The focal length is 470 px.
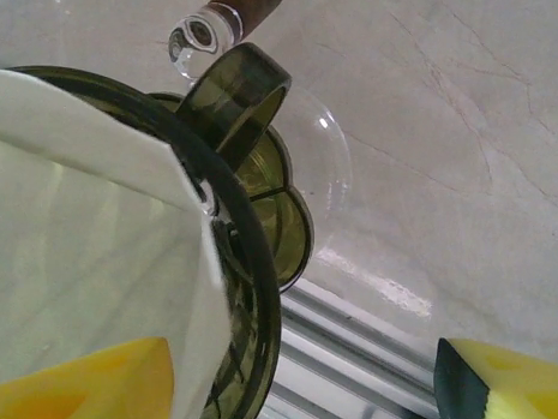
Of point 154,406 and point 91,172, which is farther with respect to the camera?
point 91,172

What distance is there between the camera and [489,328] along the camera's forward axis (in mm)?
280

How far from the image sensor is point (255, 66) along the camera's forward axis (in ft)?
0.342

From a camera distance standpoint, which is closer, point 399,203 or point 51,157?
point 51,157

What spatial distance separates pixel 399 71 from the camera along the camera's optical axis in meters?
0.257

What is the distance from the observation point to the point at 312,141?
0.909 ft

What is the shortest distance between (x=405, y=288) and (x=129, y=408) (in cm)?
23.5

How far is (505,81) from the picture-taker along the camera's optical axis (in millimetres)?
246

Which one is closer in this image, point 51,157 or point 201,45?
point 51,157

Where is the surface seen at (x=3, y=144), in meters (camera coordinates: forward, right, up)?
(0.111, -0.064, 0.015)

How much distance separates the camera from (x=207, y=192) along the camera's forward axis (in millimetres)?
100

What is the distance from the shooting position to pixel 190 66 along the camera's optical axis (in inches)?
6.89

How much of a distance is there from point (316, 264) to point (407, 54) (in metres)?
0.135

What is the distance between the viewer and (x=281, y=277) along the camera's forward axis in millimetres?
174

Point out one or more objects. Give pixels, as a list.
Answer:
- clear glass [330,161]

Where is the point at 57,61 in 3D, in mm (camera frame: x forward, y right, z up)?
(301, -142, 95)

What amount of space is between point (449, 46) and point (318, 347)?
19.8 cm

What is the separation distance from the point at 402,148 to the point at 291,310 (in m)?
0.124
